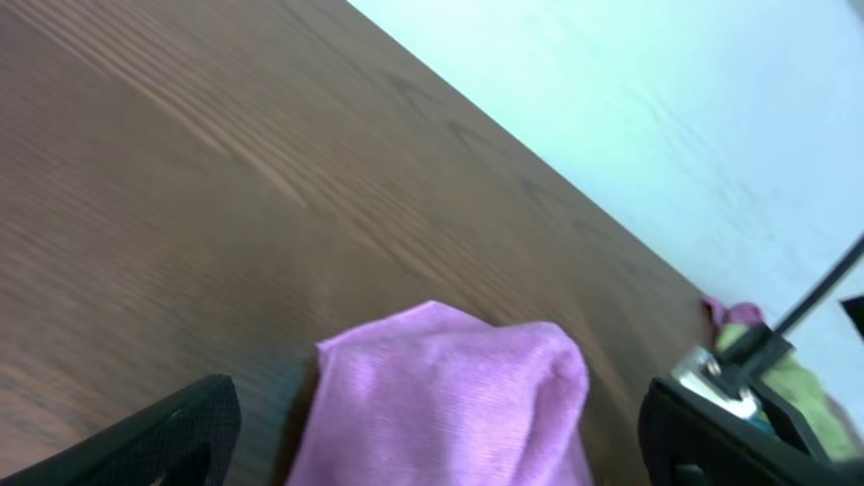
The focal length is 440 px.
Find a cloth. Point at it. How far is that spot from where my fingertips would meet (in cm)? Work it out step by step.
Where the fingertips would meet: pixel (430, 399), depth ≈ 9.5 cm
Cloth: pixel (451, 393), depth ≈ 21.4 cm
Ahead = object depth − fingertip depth = 21.4 − 9.5 = 11.9 cm
Right of the fingertips ≈ 0.9 cm
Down from the fingertips ≈ 3.9 cm
Straight-line distance = √(ahead² + right² + down²) = √(11.9² + 0.9² + 3.9²) = 12.6 cm
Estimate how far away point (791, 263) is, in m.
0.700
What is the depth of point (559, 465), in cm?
29.6
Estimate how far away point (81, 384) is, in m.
0.174
